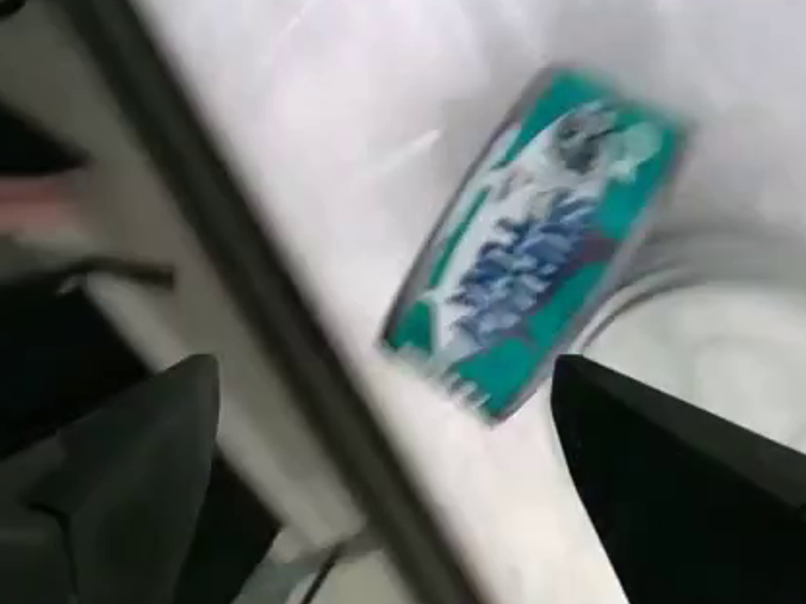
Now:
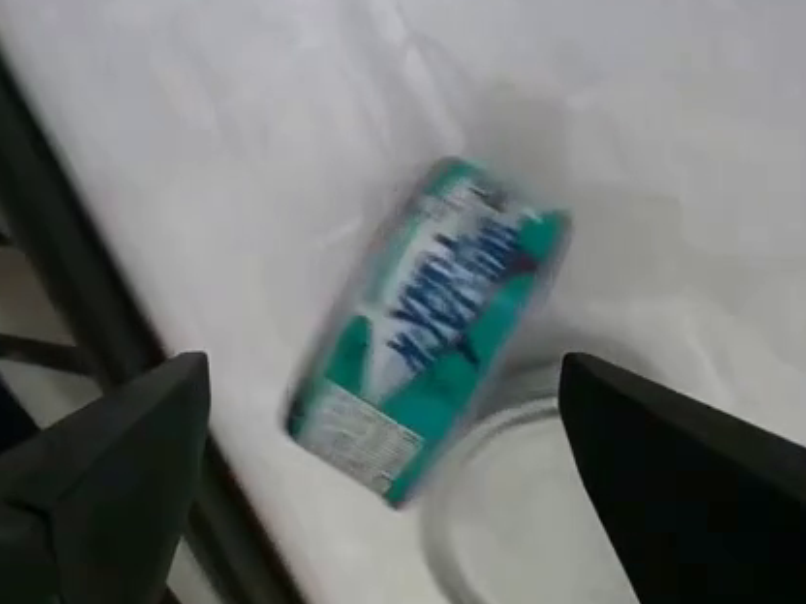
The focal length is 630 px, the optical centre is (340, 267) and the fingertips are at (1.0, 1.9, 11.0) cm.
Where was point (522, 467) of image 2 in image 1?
[670, 332]
